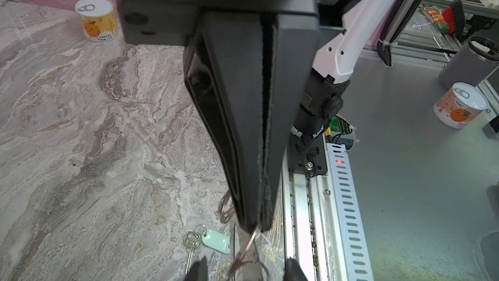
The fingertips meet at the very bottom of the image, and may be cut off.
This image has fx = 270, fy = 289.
1. Along the gripper's pointing direction, how far is the fingertip plane from the green tag @ x=215, y=240 (meters)? Number only.
0.215
2. Can you confirm the green tag @ x=215, y=240 lies to the right of the end effector? Answer yes or no.
no
